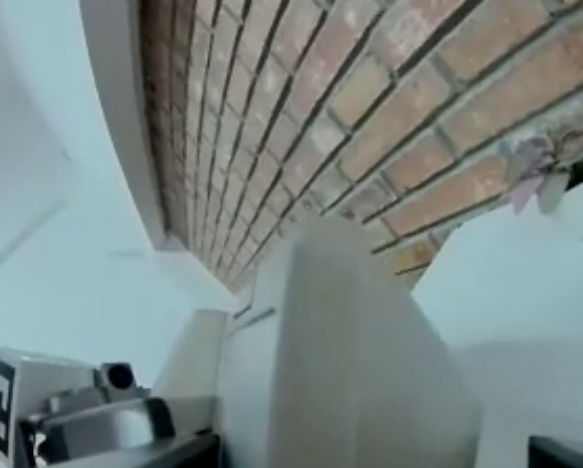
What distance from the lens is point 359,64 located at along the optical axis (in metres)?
0.348

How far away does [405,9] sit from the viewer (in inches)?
10.59

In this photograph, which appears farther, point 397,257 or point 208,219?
point 208,219

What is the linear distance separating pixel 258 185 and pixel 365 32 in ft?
1.467

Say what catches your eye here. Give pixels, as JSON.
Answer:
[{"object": "telephone", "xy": [330, 448]}]

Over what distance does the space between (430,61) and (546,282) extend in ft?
0.787

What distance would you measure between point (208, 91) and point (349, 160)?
1.131 feet

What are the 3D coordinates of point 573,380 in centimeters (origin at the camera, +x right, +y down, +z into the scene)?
(12.7, 6.5, 9.7)

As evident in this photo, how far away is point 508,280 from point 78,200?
7.533 ft

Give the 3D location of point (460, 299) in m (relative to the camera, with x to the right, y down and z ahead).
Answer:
(0.142, 0.053, 0.239)

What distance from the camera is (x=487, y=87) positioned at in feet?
0.834

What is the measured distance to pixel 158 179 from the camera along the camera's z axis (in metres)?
1.304

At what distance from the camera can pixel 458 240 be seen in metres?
0.337

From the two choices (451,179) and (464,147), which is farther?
(451,179)

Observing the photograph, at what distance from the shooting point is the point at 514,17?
0.656 feet

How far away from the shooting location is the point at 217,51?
526 millimetres

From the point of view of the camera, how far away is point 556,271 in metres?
0.163

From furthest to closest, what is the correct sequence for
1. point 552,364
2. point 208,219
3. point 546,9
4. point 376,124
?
1. point 208,219
2. point 376,124
3. point 546,9
4. point 552,364
